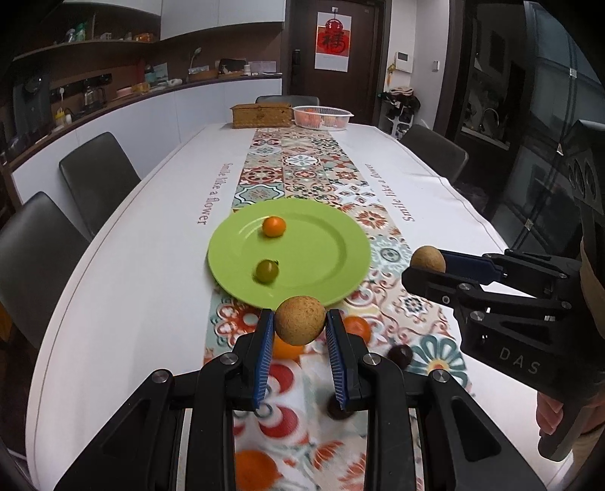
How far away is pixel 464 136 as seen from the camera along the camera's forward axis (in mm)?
1445

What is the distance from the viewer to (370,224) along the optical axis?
384 mm

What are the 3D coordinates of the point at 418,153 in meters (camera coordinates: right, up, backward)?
(0.443, 0.387, -0.730)

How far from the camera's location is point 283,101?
1061mm

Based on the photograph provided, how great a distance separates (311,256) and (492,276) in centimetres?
23.1

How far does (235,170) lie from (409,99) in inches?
76.93

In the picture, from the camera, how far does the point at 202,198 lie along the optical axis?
43.2 cm

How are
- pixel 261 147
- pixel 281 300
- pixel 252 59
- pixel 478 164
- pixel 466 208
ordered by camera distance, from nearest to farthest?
pixel 281 300
pixel 466 208
pixel 261 147
pixel 252 59
pixel 478 164

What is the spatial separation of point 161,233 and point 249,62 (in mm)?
1977

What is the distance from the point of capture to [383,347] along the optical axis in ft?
0.741

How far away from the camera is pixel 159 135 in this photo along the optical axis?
123.8 cm

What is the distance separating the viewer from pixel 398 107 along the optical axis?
5.290 ft

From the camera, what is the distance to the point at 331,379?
0.202 meters

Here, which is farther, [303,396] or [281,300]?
[281,300]

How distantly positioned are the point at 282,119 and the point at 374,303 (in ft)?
2.886

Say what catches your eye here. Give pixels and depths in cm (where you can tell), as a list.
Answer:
- red poster (333, 40)
- round green plastic plate (340, 249): 32.3 cm

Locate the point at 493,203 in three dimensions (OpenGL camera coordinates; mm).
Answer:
(1250, 347, -1087)

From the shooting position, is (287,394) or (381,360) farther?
(287,394)
